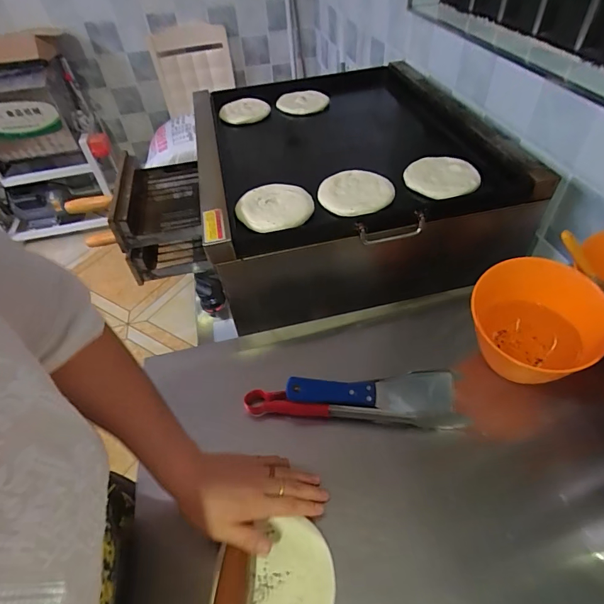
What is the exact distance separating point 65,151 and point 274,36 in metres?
1.18

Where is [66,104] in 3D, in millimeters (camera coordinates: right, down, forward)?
(-1073, -901, 1800)

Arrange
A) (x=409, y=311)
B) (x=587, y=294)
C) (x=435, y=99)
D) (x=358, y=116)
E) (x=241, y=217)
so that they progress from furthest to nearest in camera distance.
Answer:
1. (x=358, y=116)
2. (x=435, y=99)
3. (x=409, y=311)
4. (x=241, y=217)
5. (x=587, y=294)

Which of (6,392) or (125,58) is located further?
(125,58)

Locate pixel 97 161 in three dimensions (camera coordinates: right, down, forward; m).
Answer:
(-0.953, -0.655, 1.839)

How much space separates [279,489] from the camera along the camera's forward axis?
44.1 cm

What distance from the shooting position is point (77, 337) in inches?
13.10

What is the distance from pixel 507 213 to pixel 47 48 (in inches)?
76.09

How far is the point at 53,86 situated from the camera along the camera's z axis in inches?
70.18

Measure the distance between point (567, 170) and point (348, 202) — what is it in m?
0.44

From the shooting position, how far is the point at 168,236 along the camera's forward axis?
0.77 metres

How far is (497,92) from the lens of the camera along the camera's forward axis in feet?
2.92

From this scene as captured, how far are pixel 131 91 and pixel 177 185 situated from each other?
1.42 m

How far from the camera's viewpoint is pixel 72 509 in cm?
23.5

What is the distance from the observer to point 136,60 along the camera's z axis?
1888 millimetres

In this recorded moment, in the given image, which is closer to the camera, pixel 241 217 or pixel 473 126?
pixel 241 217

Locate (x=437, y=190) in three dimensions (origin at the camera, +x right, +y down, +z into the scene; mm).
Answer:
(229, -188, 669)

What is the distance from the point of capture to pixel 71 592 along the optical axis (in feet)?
0.73

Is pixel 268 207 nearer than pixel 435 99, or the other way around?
pixel 268 207

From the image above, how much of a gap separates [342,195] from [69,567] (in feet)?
1.99

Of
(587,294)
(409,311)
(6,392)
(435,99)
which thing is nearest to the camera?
(6,392)

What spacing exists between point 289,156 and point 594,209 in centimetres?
61.4

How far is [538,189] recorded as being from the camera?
2.148ft
